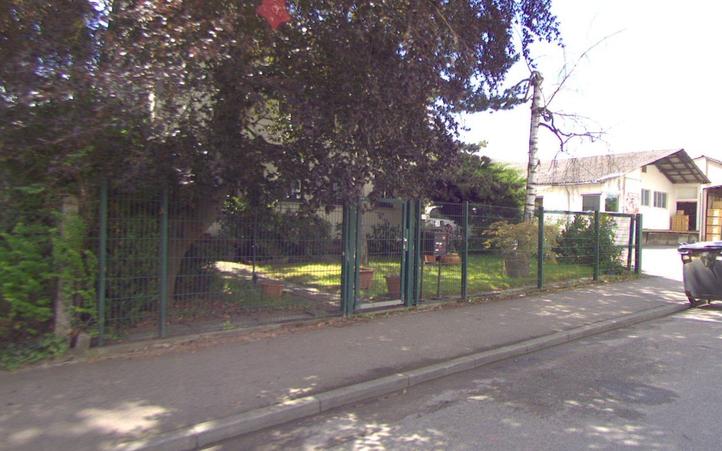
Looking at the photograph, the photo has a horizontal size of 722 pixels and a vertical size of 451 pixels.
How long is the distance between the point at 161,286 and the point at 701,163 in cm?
4731

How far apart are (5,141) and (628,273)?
1318 centimetres

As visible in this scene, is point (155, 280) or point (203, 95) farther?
point (155, 280)

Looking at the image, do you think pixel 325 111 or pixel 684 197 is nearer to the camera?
pixel 325 111

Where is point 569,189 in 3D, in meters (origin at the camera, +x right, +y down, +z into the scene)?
(12.70, -2.10, 28.24)

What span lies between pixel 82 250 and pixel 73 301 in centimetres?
62

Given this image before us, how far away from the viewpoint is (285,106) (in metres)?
4.92

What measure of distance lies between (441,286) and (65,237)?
624 cm

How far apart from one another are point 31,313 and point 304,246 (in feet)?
31.8

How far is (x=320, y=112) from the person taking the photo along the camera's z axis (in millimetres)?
5427

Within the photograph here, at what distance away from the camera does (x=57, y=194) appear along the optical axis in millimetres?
5033

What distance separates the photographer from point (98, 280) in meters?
5.39

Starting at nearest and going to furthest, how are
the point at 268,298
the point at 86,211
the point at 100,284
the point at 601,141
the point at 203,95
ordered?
the point at 203,95 → the point at 100,284 → the point at 86,211 → the point at 268,298 → the point at 601,141

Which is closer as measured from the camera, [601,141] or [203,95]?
[203,95]

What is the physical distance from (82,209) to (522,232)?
30.0 feet

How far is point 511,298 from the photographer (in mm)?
8568

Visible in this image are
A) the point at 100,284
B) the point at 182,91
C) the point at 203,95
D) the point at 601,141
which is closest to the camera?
the point at 182,91

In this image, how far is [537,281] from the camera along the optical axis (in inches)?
392

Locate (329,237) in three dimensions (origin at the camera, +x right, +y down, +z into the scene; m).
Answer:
(-0.96, 0.35, 14.71)

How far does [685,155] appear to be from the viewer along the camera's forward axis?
33609mm

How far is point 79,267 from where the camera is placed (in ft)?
15.7

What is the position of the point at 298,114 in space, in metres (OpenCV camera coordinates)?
(-0.72, -1.25, 5.59)

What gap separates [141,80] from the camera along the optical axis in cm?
391
